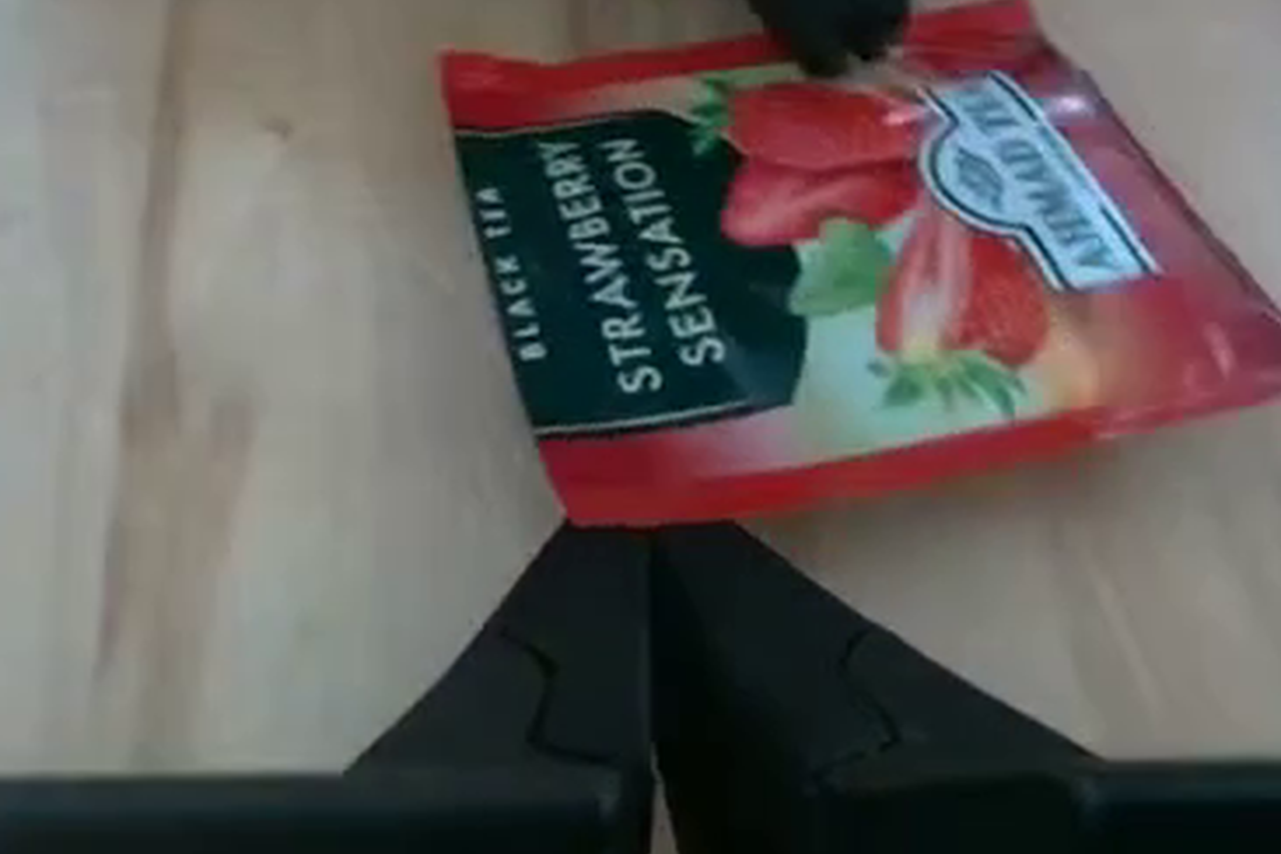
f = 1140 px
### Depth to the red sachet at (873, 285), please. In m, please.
Looks like 0.111m.

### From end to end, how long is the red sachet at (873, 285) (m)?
Around 0.071m long.

